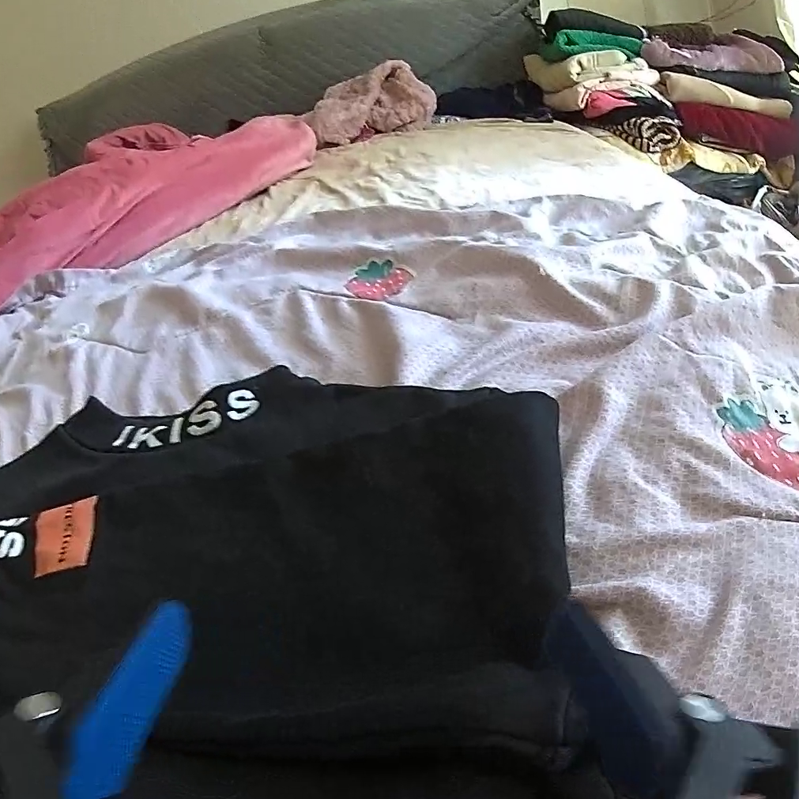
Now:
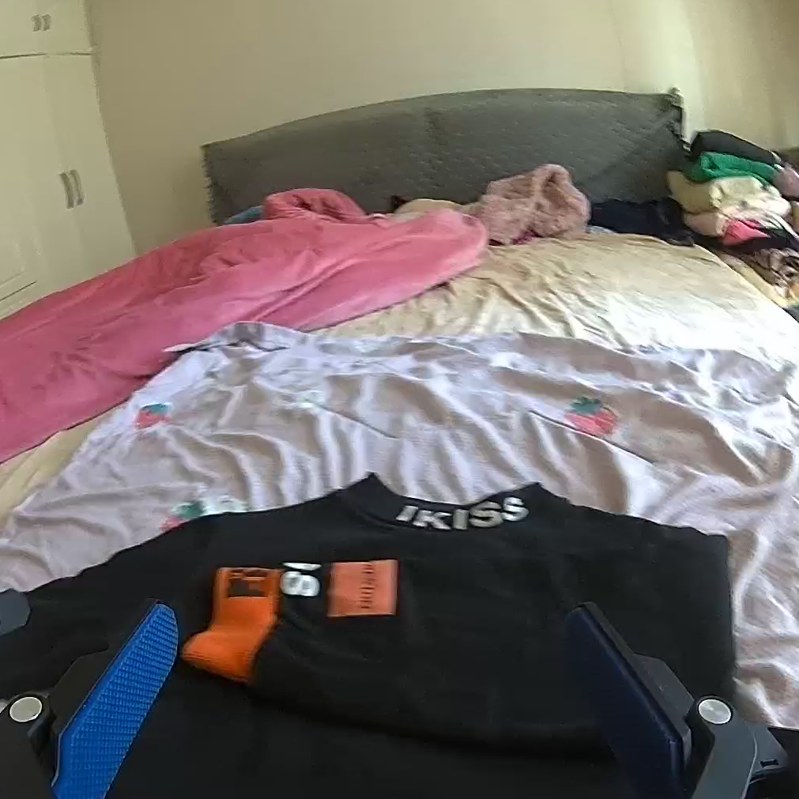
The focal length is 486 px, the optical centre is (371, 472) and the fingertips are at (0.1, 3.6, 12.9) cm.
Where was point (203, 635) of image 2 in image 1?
out of view
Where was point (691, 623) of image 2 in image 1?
[485, 529]
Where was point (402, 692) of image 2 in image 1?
[66, 667]
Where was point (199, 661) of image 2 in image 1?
out of view
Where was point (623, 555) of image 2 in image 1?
[374, 440]
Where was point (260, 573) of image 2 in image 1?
out of view
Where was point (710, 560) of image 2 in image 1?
[516, 429]
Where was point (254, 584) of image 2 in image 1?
out of view
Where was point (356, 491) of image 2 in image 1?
[75, 422]
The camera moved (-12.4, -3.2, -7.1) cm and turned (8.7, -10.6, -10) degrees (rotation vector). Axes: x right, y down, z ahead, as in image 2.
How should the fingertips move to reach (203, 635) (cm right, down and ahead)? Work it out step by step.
Match in image 1: out of view, so can't triangulate
Depth by eye ~ 28.6 cm
Right of the camera ~ -10.7 cm
Down from the camera ~ 10.4 cm
Offset = (right, down, depth) - fingertips = (-10.7, 10.4, 28.6) - (0.1, 3.6, 12.9) = (-10.8, 6.8, 15.7) cm
If I closed now, would that point be between the fingertips? no
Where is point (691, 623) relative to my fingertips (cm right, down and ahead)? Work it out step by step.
Match in image 1: (485, 529)
Lens distortion: too large to triangulate
Depth by eye ~ 23.4 cm
Right of the camera ~ 19.1 cm
Down from the camera ~ 9.0 cm
Offset = (right, down, depth) - fingertips = (19.1, 9.0, 23.4) - (0.1, 3.6, 12.9) = (19.0, 5.4, 10.5) cm
If I closed now, would that point be between the fingertips? no
